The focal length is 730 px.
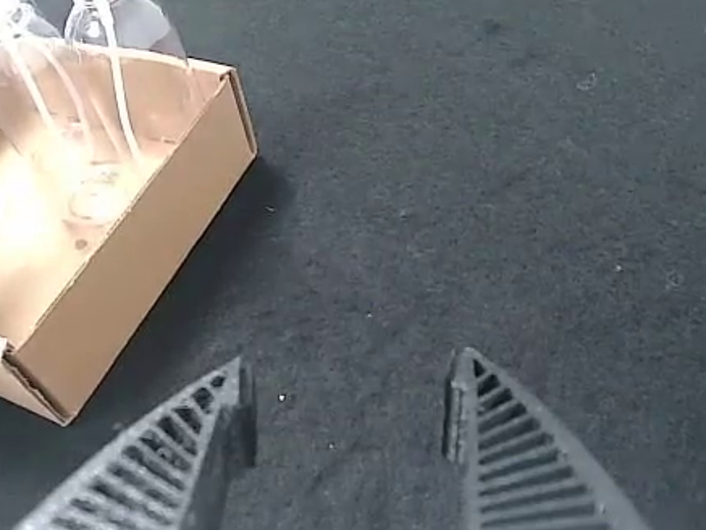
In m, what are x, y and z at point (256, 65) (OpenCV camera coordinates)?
(-0.048, -0.099, 0.361)

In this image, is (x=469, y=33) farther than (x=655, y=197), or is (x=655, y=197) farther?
(x=469, y=33)

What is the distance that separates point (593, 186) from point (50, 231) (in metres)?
0.23

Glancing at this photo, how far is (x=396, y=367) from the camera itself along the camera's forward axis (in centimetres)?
25.3

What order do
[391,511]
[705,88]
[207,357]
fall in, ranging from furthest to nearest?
[705,88] > [207,357] > [391,511]

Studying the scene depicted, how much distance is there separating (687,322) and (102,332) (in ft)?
0.66

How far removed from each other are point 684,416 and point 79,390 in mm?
200

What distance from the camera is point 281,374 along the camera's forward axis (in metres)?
0.26

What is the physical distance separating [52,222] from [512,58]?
0.721 ft

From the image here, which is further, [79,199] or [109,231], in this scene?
[79,199]

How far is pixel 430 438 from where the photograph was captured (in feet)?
0.78

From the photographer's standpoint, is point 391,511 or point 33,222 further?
point 33,222

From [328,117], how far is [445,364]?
136mm

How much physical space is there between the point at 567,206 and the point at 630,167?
0.103 feet

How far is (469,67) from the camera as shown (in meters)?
0.34

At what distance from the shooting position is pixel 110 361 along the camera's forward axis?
0.27 m

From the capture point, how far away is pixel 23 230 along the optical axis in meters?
0.31

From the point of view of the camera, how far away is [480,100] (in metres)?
0.33

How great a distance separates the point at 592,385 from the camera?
0.797 feet

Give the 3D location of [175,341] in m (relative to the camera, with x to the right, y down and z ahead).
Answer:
(-0.066, 0.029, 0.269)

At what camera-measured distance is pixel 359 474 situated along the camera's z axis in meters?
0.23

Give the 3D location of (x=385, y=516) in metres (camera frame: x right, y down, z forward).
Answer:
(0.010, 0.077, 0.224)

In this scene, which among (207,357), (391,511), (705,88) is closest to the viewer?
(391,511)
